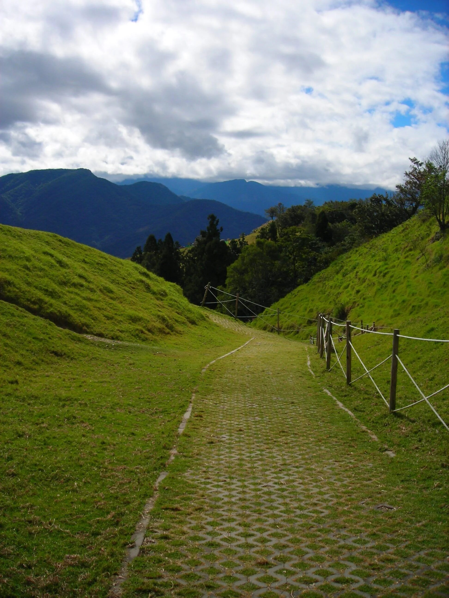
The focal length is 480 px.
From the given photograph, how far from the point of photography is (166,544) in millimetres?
4848

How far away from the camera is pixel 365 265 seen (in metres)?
32.2

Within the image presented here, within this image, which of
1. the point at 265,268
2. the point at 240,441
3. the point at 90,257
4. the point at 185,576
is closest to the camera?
the point at 185,576

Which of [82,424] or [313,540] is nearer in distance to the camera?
[313,540]

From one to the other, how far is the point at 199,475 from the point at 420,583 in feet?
11.2

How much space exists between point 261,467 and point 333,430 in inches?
108

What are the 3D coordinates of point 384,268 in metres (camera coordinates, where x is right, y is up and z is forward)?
(9.46, 1.78, 28.19)

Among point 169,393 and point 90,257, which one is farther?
point 90,257

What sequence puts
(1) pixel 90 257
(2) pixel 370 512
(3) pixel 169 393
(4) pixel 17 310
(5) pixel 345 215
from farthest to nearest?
(5) pixel 345 215 → (1) pixel 90 257 → (4) pixel 17 310 → (3) pixel 169 393 → (2) pixel 370 512

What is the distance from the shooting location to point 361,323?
2194cm

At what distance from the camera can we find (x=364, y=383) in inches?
531

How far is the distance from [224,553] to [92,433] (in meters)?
4.46

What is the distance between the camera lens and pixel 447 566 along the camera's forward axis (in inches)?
173

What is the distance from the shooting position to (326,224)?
60312mm

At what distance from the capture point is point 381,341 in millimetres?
17328

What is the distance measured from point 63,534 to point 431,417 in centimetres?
718

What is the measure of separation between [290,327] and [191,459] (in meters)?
29.4

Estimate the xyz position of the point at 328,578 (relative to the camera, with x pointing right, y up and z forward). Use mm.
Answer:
(931, -2497, 4254)

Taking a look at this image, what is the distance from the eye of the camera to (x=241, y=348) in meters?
24.1

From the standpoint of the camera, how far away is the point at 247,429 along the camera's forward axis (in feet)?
30.8

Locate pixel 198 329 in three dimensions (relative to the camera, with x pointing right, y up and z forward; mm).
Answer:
(-1495, -1732, 27172)

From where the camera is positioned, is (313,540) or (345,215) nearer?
(313,540)

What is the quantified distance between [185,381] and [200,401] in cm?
217
